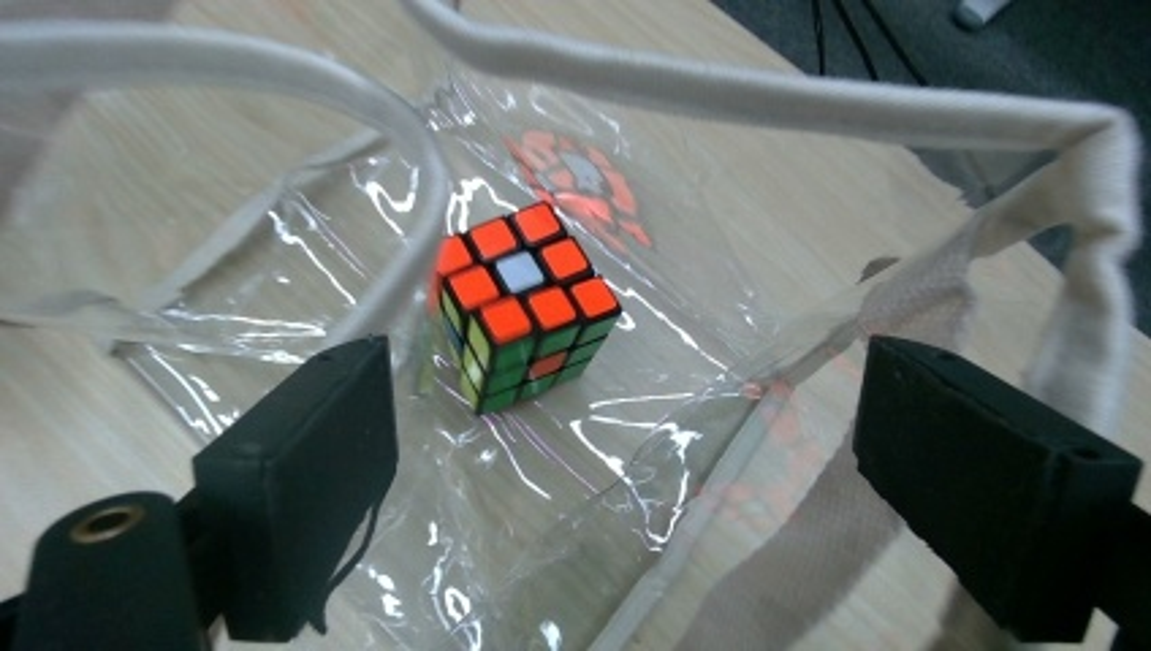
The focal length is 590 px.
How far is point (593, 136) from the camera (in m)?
0.325
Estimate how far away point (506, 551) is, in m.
0.246
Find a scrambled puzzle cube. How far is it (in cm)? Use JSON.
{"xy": [525, 305], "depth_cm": 22.7}
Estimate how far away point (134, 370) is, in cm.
25.5
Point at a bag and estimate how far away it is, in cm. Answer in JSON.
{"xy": [525, 557], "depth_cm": 24.6}
